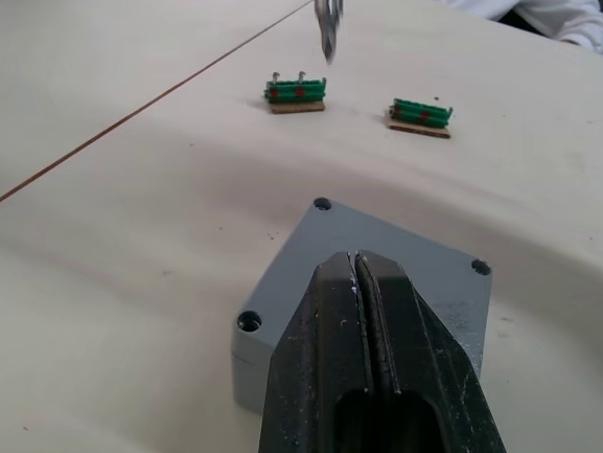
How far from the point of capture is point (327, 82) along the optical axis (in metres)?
0.35

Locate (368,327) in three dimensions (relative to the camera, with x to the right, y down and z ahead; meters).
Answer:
(0.011, 0.017, 0.070)

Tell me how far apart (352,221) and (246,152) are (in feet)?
0.42

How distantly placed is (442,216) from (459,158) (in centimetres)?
7.2

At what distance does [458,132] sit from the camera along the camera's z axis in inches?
13.07

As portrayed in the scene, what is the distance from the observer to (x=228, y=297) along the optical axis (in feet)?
0.63

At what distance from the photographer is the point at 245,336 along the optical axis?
126 mm

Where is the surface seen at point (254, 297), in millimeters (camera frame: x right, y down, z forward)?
(-15, 23, 135)

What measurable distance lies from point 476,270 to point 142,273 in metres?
0.15

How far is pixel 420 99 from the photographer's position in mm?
360

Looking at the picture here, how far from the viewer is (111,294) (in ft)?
0.60

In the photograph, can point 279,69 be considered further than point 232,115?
Yes

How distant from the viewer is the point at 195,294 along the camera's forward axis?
190mm

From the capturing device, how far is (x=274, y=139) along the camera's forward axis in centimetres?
28.6

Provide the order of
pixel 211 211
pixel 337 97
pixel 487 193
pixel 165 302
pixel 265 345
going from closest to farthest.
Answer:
pixel 265 345 → pixel 165 302 → pixel 211 211 → pixel 487 193 → pixel 337 97

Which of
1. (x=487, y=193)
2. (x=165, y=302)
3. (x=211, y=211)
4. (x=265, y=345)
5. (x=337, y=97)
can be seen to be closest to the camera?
(x=265, y=345)

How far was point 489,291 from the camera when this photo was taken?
14.9 cm

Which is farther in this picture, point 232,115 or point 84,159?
point 232,115

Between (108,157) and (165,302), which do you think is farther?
(108,157)

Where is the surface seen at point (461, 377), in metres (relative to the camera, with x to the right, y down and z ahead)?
(0.024, 0.022, 0.060)

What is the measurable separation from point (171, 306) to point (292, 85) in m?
0.20

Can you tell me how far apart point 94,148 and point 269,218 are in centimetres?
11.7
